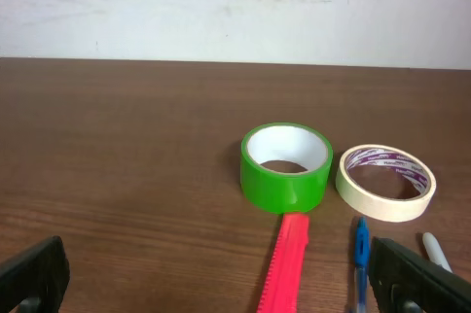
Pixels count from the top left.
[request] Is it false that the beige roll at column 385, row 209 sits left of the photo's centre?
[reply] yes
[request] For someone opposite the camera, to bring the green roll at column 282, row 191 closer to the beige roll at column 385, row 209, should I say move it to your left or right?
[reply] left
